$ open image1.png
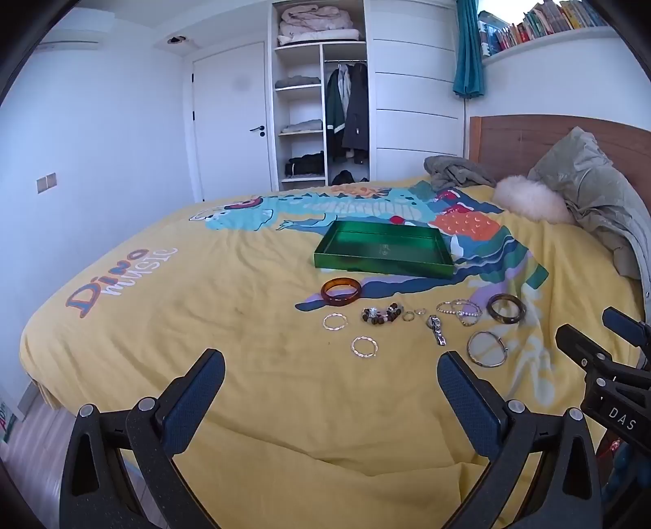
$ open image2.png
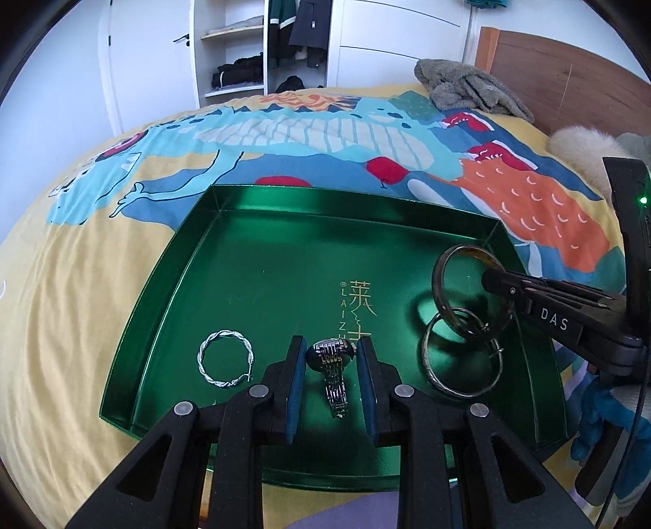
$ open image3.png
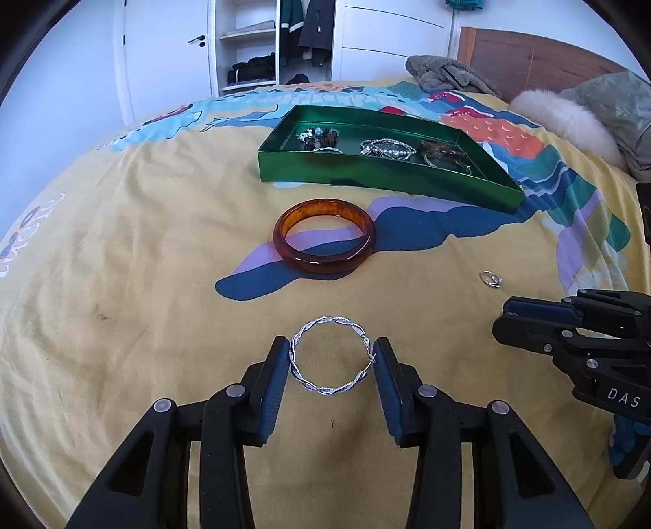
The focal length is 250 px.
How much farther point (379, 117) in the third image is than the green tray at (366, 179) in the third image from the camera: 12.5 centimetres.
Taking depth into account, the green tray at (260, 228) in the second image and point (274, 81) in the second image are 139.8 centimetres apart.
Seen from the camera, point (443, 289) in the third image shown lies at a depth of 16.1 centimetres.
